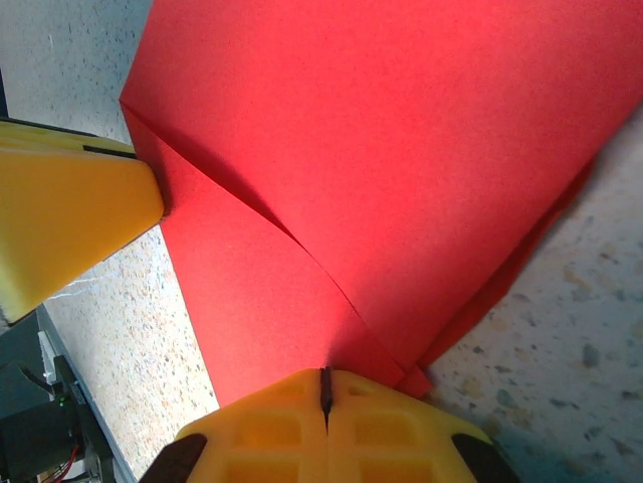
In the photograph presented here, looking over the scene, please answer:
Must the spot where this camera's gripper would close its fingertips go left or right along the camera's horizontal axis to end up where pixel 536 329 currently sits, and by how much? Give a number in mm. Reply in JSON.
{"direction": "right", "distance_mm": 31}

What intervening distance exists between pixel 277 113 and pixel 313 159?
0.046ft

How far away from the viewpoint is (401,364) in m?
0.078

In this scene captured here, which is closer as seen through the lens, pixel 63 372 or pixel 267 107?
pixel 267 107

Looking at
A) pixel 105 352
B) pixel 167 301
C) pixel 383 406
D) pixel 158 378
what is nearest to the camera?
pixel 383 406

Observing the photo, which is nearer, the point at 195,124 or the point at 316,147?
the point at 316,147

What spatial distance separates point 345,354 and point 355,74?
0.057 meters

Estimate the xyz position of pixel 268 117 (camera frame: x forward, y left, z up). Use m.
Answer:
(0.087, 0.012, 0.028)

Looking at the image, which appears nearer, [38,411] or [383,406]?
[383,406]

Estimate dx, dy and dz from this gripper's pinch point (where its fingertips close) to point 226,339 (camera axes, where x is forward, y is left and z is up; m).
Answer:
(0.029, 0.031, 0.005)

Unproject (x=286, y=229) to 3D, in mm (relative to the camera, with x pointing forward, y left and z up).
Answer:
(91, 8, 4)

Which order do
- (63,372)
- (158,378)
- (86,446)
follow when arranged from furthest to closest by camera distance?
(63,372) > (86,446) > (158,378)

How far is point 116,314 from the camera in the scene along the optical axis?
250 millimetres

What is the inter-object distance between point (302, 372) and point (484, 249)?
0.156 ft

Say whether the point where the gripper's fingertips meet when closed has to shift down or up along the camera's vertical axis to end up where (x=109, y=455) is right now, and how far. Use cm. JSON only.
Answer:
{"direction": "down", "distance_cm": 15.0}

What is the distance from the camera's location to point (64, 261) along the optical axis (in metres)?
0.084

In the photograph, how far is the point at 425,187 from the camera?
66 millimetres

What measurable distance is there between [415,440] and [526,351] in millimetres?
23

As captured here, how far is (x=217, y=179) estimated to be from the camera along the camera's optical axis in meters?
0.103

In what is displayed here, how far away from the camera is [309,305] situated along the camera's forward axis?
92mm

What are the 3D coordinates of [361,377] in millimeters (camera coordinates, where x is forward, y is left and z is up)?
(84, -8, -28)

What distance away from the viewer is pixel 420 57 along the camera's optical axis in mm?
62

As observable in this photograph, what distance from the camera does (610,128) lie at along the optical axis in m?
0.049

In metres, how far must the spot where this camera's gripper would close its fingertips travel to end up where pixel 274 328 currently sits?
0.022

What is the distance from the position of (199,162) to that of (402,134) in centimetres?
6.0

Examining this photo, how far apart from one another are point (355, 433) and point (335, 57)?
2.61 inches

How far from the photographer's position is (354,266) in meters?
0.080
